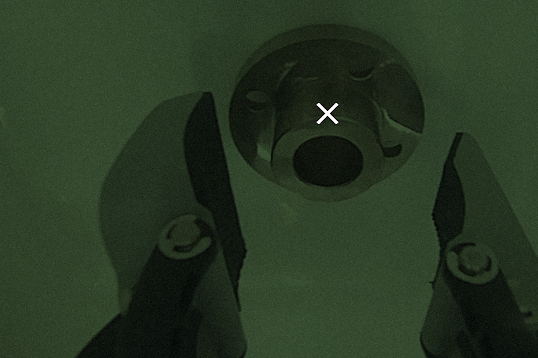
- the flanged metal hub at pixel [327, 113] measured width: 5.4 centimetres
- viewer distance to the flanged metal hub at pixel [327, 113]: 12.3 centimetres
